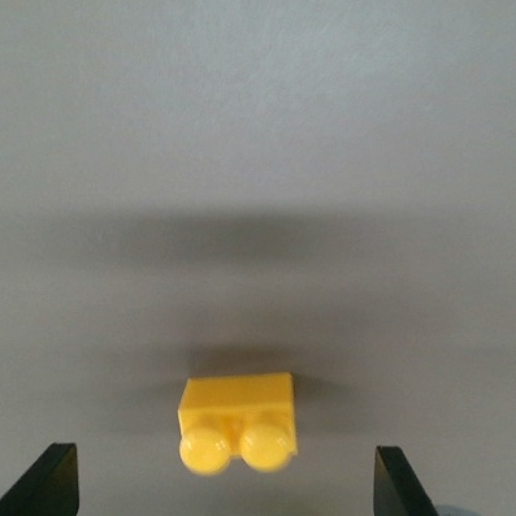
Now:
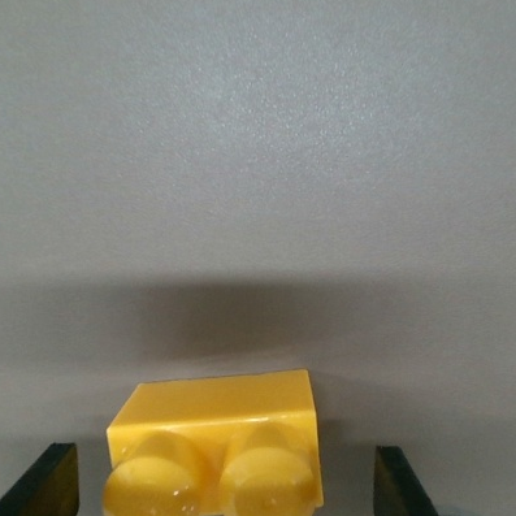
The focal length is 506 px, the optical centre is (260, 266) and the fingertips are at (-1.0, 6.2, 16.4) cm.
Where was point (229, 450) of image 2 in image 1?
[244, 422]
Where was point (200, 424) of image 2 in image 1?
[228, 409]
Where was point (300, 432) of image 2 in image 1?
[284, 414]
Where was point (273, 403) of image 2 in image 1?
[269, 397]
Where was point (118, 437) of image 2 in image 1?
[184, 415]
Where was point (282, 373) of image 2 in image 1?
[275, 375]
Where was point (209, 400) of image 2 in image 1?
[232, 393]
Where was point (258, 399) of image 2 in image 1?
[260, 394]
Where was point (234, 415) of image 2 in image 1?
[247, 403]
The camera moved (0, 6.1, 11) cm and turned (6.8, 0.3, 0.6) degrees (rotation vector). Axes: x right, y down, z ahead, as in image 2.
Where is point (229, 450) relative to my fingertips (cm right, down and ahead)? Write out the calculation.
Match in image 1: (244, 422)
Lens distortion: small
With the camera's turn undone = (244, 422) rotated by (-6.8, -0.3, -0.6) degrees = (243, 491)
Parallax in y = 491 - 450 = 41 px
Pixels from centre = 491 - 266 = 225 px
Depth = (focal length * move down - pixels from centre * move ahead) / parallax = (506 * 6.1 - 225 * 11) / 41 = (3086.6 - 2475) / 41 = 611.6 / 41 = 14.9 cm
Right of the camera = (x - centre x) * depth / focal length = (229 - 260) * 14.9 / 506 = -0.9 cm
Down from the camera = (y - centre y) * depth / focal length = (450 - 266) * 14.9 / 506 = 5.4 cm
From the fingertips = (right, down, depth) - fingertips = (-0.9, 5.4, 14.9) - (-1.0, 6.2, 16.4) = (0.1, -0.8, -1.5) cm
Between the fingers? yes
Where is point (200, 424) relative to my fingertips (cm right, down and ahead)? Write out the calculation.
Match in image 1: (228, 409)
Lens distortion: small
With the camera's turn undone = (228, 409) rotated by (-6.8, -0.3, -0.6) degrees = (226, 477)
Parallax in y = 477 - 424 = 53 px
Pixels from centre = 477 - 266 = 211 px
Depth = (focal length * move down - pixels from centre * move ahead) / parallax = (506 * 6.1 - 211 * 11) / 53 = (3086.6 - 2321) / 53 = 765.6 / 53 = 14.4 cm
Right of the camera = (x - centre x) * depth / focal length = (200 - 260) * 14.4 / 506 = -1.7 cm
Down from the camera = (y - centre y) * depth / focal length = (424 - 266) * 14.4 / 506 = 4.5 cm
From the fingertips = (right, down, depth) - fingertips = (-1.7, 4.5, 14.4) - (-1.0, 6.2, 16.4) = (-0.7, -1.7, -2.0) cm
Between the fingers? no
